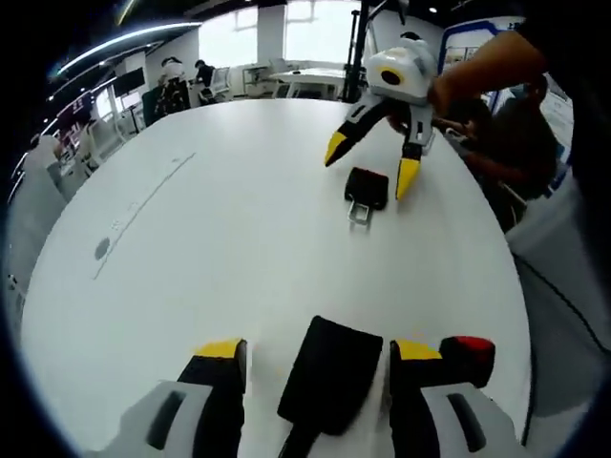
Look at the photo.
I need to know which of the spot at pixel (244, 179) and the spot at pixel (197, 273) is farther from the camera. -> the spot at pixel (244, 179)
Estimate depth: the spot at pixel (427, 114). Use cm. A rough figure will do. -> 18 centimetres
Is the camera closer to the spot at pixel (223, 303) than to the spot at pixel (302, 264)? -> yes
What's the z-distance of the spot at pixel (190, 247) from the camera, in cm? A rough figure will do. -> 19 centimetres
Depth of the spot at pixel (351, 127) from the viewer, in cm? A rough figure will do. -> 23 centimetres
